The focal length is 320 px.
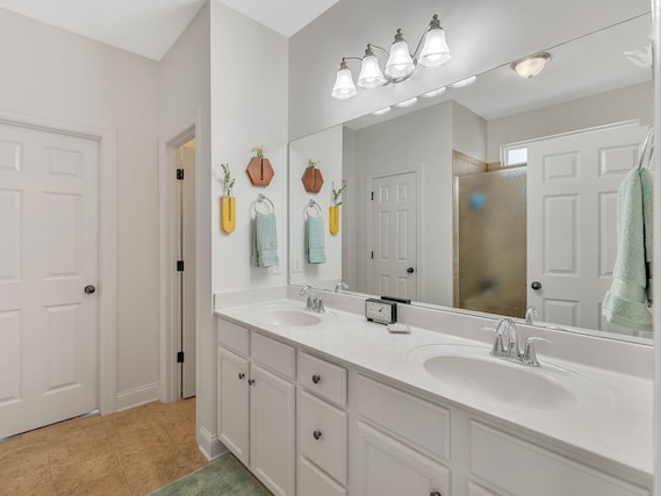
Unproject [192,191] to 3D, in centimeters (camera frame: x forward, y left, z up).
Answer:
(259, 113, 46)

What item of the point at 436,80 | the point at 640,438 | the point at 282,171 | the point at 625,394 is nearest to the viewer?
the point at 640,438

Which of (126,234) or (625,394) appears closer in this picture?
(625,394)

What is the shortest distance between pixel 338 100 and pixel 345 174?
1.44 ft

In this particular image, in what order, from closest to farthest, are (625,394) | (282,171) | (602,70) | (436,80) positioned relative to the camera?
1. (625,394)
2. (602,70)
3. (436,80)
4. (282,171)

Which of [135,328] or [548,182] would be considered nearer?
[548,182]

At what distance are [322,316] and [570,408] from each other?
3.68ft

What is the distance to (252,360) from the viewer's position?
1.57 metres

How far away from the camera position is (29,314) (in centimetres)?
202

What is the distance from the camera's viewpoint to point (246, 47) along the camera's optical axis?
6.52 ft

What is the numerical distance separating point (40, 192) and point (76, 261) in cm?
50

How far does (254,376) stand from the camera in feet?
5.10

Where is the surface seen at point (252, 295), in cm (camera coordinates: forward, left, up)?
(200, 49, -30)

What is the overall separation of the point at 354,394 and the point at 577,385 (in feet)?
2.13

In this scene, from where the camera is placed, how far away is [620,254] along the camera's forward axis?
86 centimetres

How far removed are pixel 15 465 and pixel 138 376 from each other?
0.78m

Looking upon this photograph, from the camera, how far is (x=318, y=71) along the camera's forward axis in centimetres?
202

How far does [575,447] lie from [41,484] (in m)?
2.32

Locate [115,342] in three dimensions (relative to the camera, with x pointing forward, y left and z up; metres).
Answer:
(2.30, 1.57, -0.69)

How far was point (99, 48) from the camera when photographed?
87.3 inches

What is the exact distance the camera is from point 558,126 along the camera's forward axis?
117 centimetres

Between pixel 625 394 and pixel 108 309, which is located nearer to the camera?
pixel 625 394

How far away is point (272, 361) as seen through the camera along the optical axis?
145 cm
